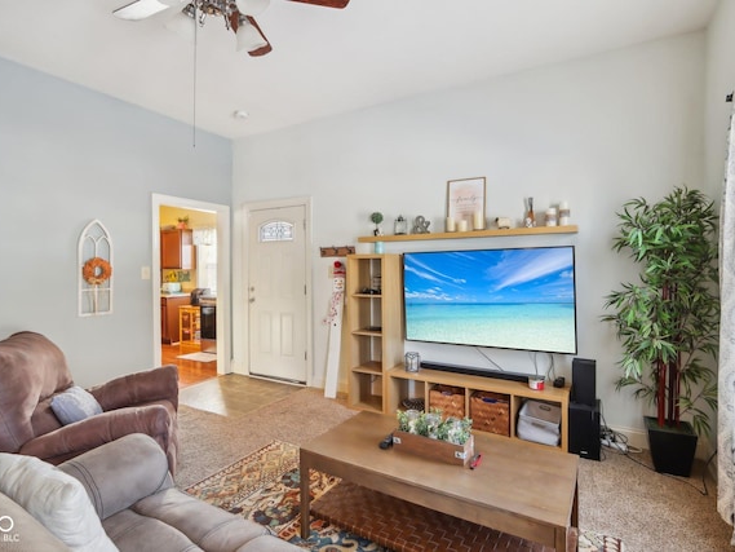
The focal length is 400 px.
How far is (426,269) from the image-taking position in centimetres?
343

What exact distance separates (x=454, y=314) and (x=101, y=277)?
3102mm

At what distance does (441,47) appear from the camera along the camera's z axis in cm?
283

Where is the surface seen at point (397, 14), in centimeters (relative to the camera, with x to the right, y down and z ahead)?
(19, -162, 247)

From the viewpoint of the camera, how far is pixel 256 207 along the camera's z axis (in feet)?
15.4

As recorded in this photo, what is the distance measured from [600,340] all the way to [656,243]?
85 centimetres

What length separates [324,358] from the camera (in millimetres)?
4246

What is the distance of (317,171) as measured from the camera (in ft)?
13.9

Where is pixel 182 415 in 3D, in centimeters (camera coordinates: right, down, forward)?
(-163, 123, 353)

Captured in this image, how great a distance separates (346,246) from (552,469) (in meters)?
2.81

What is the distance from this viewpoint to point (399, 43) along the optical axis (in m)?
2.78

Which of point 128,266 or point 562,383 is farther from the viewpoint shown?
point 128,266

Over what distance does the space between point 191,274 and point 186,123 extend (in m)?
4.05

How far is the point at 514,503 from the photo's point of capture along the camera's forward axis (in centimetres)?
148

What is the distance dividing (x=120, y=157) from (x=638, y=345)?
4506 mm

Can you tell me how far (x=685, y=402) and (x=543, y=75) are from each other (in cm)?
253

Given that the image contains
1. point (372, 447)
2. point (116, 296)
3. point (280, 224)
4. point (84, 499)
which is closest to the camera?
point (84, 499)

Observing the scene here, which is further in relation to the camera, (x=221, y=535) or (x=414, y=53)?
(x=414, y=53)

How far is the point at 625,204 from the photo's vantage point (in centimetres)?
281

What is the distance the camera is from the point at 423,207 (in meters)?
3.63

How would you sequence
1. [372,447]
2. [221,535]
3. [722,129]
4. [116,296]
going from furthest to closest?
1. [116,296]
2. [722,129]
3. [372,447]
4. [221,535]

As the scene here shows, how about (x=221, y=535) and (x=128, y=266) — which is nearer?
(x=221, y=535)

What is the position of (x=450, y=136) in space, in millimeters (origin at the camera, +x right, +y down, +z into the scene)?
(731, -1231, 3493)
